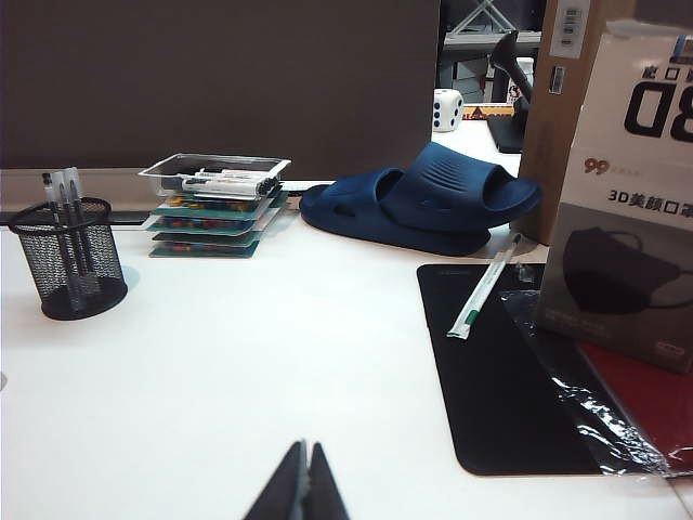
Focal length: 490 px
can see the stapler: No.
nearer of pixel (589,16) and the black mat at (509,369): The black mat at (509,369).
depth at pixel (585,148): 38cm.
